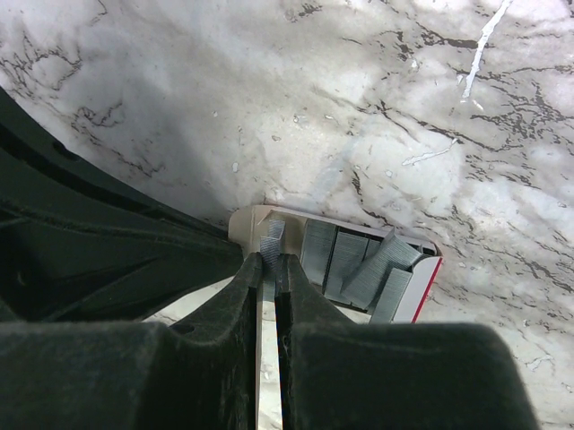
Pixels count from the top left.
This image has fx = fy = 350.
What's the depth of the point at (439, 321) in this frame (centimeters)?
15.8 centimeters

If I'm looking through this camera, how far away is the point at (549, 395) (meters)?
0.159 meters

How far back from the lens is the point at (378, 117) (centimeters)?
12.7 centimeters

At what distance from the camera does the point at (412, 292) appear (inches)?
5.3 inches

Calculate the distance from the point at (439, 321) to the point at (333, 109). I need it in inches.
4.1 inches

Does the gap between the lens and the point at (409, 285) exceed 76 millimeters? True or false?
true

